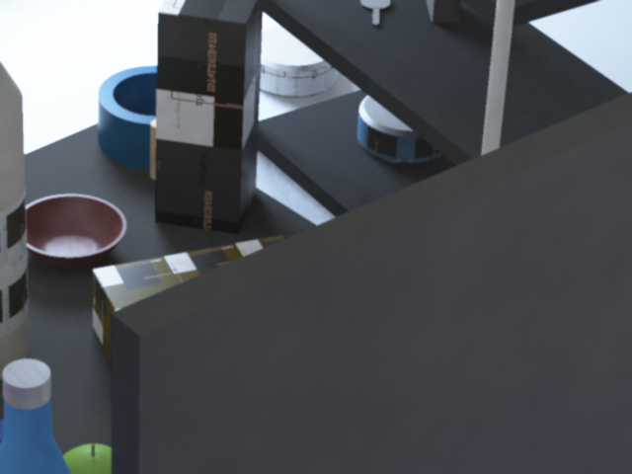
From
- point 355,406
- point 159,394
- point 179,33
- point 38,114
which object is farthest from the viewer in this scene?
point 38,114

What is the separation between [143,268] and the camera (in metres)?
1.918

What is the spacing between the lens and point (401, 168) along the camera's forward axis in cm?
213.6

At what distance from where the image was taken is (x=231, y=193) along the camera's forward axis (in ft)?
6.709

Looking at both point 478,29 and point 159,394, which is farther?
point 478,29

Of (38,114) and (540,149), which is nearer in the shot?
(540,149)

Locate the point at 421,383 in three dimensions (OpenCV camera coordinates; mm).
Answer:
(49, 68, 1114)

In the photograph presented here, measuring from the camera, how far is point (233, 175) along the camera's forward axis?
80.10 inches

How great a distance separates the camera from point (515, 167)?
3.573 feet

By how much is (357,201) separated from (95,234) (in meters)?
0.229

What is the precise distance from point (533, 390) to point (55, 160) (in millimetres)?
1040

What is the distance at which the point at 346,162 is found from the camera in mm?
2139

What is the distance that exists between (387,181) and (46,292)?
32.8 centimetres

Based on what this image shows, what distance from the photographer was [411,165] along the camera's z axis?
2.140 m

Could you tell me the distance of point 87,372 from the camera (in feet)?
6.228

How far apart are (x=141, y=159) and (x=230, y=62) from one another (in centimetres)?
20.1

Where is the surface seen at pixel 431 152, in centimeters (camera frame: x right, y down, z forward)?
(10.2, -7.5, 213.7)
